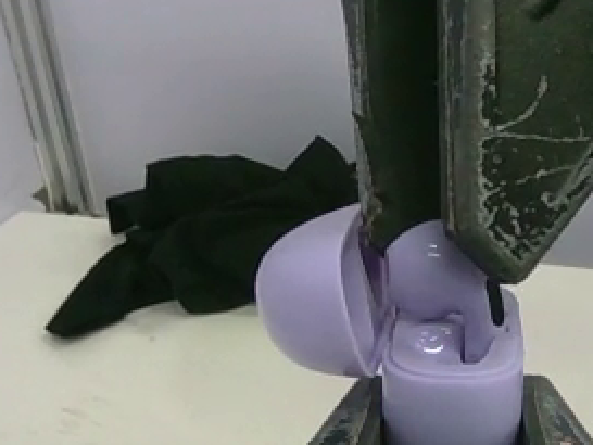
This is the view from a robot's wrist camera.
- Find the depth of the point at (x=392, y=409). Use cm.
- 11.5 cm or so.
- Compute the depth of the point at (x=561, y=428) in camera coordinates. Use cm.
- Approximately 10.8 cm.
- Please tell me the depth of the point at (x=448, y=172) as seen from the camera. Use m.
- Approximately 0.110 m.
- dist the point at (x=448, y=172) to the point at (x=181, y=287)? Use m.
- Around 0.606 m, point to point.
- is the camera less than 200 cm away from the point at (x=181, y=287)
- Yes.
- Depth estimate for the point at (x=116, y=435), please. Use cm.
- About 59.7 cm from the camera.
